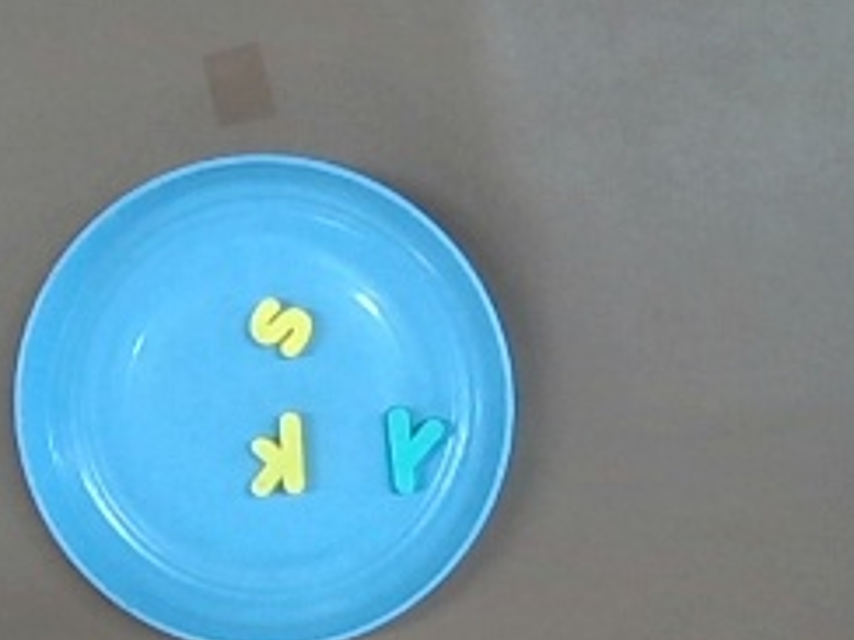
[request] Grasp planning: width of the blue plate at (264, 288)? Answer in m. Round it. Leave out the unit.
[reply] 0.20
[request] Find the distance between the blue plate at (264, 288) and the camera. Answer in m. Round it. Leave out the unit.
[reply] 0.55
